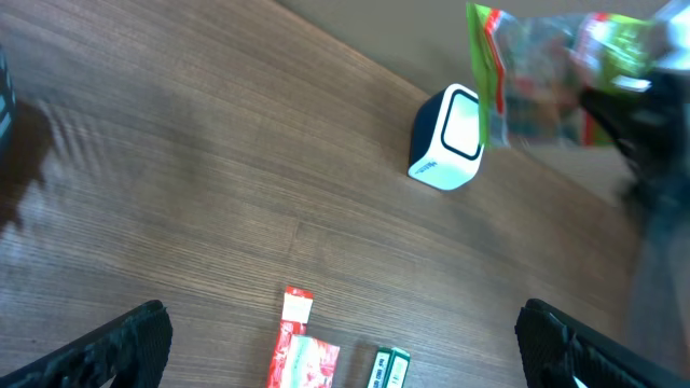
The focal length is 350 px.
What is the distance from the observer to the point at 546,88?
26.9cm

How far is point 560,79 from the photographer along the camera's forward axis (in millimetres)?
258

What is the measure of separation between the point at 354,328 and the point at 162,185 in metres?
0.249

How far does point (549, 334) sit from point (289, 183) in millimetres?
342

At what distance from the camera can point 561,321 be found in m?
0.078

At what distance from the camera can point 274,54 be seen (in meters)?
0.441

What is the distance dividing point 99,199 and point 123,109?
92mm

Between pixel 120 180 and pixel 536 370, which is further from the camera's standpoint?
pixel 120 180

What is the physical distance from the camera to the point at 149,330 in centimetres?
8.6

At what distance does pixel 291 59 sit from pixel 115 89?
205 mm

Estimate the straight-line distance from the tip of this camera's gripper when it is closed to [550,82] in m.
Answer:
0.260

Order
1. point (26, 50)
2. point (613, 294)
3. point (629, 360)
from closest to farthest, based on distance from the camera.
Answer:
1. point (629, 360)
2. point (26, 50)
3. point (613, 294)

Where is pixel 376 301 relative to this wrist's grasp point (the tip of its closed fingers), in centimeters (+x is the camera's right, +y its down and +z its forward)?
(3.8, 9.2, 31.8)

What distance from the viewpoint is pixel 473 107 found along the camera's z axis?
0.476 meters

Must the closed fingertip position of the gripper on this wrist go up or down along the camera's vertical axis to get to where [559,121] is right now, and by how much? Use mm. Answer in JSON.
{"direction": "up", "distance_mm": 93}

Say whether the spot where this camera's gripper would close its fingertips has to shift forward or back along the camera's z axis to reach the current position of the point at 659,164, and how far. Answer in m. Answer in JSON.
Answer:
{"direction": "forward", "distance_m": 0.101}

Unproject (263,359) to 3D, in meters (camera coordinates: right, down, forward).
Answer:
(-0.079, 0.157, 0.333)

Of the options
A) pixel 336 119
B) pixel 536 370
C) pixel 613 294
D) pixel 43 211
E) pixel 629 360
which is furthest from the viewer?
pixel 613 294

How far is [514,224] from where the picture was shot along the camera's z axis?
0.586 m

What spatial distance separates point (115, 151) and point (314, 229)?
0.686ft

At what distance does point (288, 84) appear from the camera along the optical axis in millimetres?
438

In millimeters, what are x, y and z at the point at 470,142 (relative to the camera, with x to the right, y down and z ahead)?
(169, -71, 474)

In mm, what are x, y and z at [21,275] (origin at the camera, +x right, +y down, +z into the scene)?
(-249, 61, 265)

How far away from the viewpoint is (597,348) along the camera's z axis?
0.219 feet

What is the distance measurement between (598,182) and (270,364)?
2.384 ft

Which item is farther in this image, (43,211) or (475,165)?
(475,165)

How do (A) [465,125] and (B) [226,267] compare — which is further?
(A) [465,125]
